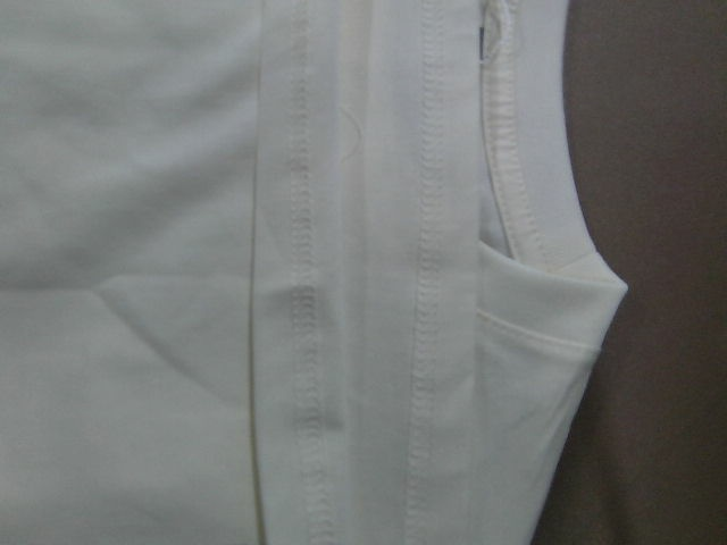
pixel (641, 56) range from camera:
186 millimetres.
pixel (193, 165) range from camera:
176 millimetres.
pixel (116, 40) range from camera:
181 millimetres.
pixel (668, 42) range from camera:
186 millimetres.
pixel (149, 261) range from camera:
174 millimetres.
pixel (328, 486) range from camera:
166 millimetres.
